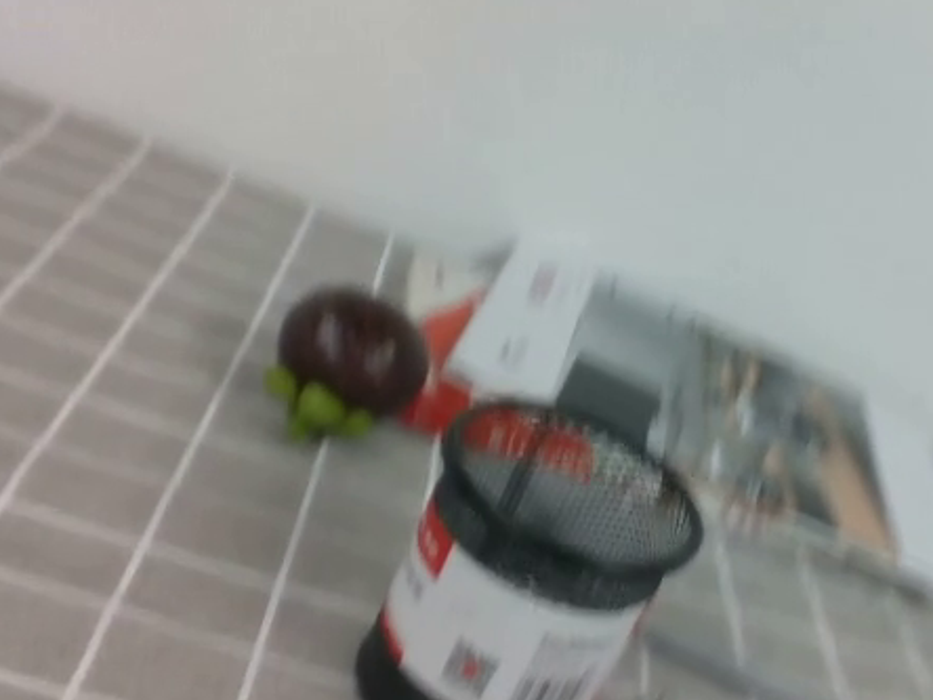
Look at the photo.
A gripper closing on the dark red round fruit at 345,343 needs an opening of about 6.3 cm.
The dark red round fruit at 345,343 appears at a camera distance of 52.3 cm.
